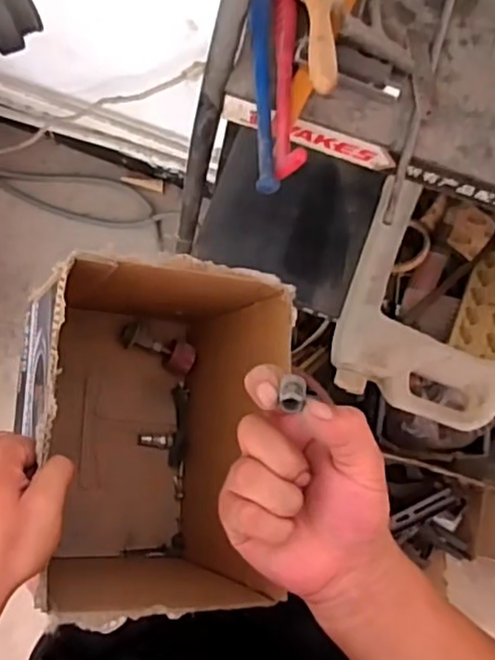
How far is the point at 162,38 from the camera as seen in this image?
1.162m

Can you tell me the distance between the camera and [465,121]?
1.982 feet

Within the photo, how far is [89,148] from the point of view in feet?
4.676

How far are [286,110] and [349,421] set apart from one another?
33.2cm

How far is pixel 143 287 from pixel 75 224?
1009 millimetres

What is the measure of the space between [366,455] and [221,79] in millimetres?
382

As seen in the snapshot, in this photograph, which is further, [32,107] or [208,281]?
[32,107]

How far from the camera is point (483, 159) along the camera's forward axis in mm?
607

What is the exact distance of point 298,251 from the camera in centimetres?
96.0

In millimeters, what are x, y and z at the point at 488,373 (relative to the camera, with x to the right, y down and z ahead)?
(293, 55, 844)

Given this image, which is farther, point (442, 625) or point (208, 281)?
point (208, 281)

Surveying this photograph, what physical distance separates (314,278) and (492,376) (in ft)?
0.885

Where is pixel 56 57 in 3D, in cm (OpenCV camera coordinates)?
(-37.2, -52.7, 121.1)

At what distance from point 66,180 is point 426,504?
1.022m

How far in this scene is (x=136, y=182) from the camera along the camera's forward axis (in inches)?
55.99

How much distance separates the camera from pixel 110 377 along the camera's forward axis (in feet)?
2.078

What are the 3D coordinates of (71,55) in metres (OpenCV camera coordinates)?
(-0.340, -0.525, 1.203)

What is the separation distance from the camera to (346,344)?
0.837m

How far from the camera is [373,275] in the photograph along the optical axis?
0.826 m

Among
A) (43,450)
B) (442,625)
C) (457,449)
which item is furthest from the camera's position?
(457,449)

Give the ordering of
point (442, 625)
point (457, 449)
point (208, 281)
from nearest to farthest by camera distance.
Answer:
point (442, 625) → point (208, 281) → point (457, 449)

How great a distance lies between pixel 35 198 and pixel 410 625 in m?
1.267
